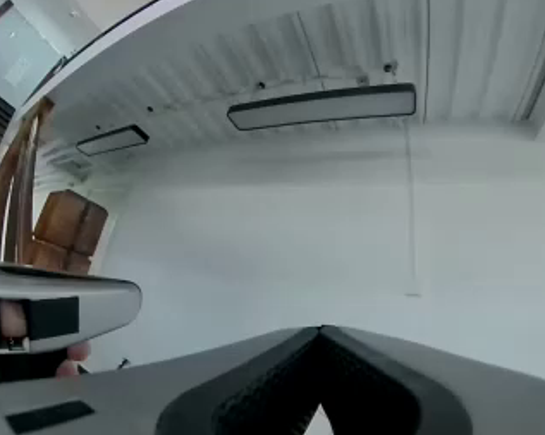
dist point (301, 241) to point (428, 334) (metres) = 1.00
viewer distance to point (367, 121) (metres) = 1.94
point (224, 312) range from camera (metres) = 1.82
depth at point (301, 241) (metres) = 1.80
